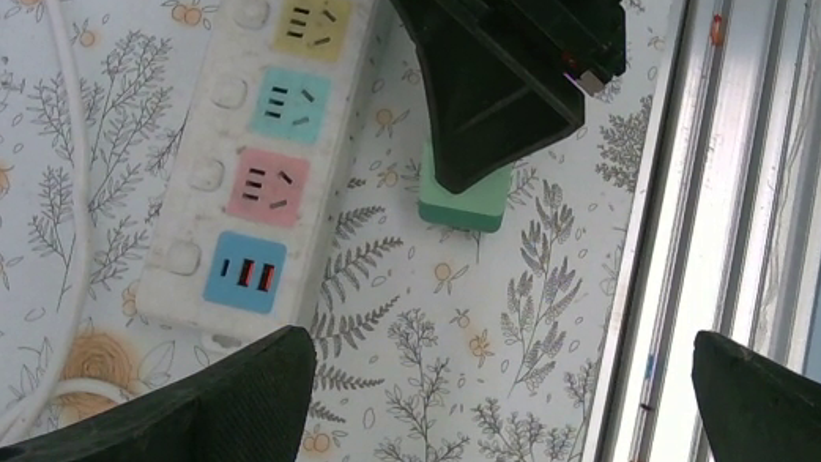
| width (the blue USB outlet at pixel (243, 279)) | 3.3 cm |
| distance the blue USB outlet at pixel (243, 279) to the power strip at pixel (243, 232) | 2.3 cm |
